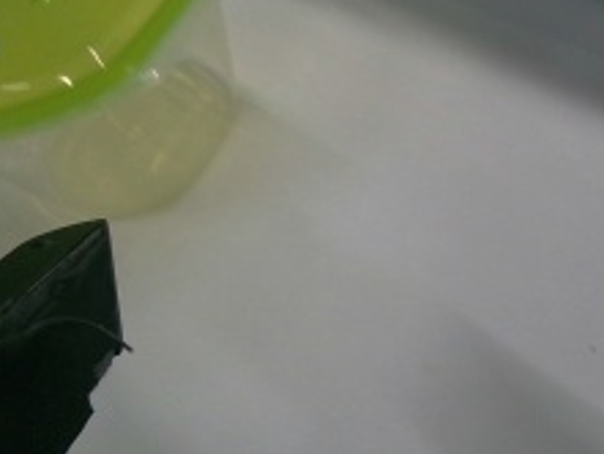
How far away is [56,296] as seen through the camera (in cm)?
7.7

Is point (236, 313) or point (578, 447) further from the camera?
point (236, 313)

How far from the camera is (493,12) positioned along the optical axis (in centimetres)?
20.3

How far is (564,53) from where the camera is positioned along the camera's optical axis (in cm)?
18.6

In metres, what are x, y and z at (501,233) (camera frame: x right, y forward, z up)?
(0.055, 0.161, -0.002)

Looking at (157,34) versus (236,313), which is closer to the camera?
(157,34)

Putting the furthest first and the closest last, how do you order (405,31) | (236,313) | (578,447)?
(405,31), (236,313), (578,447)

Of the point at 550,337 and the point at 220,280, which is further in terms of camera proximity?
the point at 220,280

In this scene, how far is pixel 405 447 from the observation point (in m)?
0.14

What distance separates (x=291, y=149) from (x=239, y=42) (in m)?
0.06

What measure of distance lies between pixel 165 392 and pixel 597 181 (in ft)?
0.43

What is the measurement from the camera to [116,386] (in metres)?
0.17

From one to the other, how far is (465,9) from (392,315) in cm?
11.8

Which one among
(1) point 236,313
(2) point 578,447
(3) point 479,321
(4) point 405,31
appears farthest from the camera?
(4) point 405,31

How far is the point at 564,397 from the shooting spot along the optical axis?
137 mm

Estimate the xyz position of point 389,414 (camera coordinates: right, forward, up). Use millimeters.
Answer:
(22, 146, -46)

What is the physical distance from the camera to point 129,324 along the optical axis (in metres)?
0.18

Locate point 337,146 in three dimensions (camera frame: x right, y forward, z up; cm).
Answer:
(1.2, 19.2, 2.6)

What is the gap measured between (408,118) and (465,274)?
0.06 meters

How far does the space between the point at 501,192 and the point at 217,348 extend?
0.09 meters

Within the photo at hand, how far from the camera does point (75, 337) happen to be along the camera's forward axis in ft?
0.26

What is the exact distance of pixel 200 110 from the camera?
216mm

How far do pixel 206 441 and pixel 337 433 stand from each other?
0.112ft
